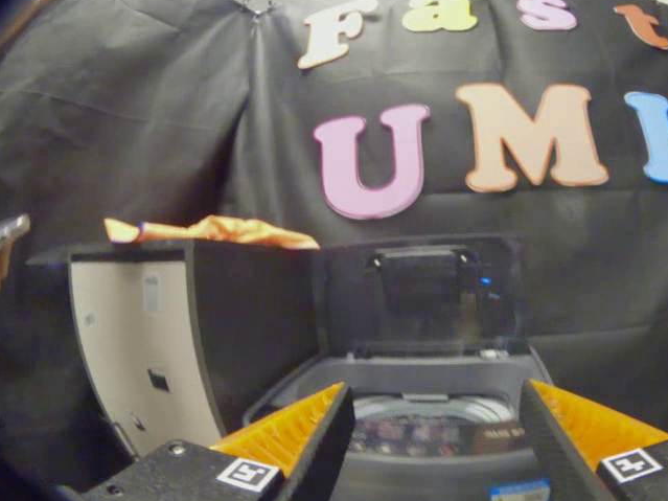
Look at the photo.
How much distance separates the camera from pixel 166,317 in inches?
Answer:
14.5 inches
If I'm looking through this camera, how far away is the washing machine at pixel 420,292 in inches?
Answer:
21.2 inches
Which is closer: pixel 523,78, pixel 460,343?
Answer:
pixel 460,343
